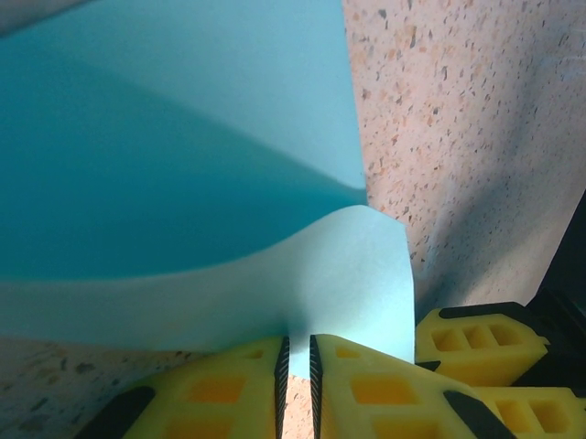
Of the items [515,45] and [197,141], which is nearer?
[197,141]

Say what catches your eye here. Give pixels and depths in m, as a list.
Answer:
- bent paper (183, 136): 0.054 m

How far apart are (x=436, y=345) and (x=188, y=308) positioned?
117 millimetres

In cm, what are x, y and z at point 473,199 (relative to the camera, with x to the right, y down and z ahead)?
(8.3, -0.9, 16.2)

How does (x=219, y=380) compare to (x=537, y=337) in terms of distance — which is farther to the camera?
(x=537, y=337)

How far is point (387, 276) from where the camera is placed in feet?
0.378

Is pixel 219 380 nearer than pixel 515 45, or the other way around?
pixel 219 380

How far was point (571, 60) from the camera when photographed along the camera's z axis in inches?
7.52

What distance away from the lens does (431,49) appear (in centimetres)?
9.3

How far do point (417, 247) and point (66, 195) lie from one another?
4.66 inches

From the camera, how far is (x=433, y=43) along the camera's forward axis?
9.2 cm

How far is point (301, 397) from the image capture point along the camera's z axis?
11.5 cm

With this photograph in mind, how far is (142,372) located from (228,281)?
0.023m

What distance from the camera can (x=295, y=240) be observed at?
0.081 metres

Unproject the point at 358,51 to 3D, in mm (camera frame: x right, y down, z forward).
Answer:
(14, -35, 74)

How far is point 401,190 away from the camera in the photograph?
4.32 inches

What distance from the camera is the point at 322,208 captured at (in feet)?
0.278
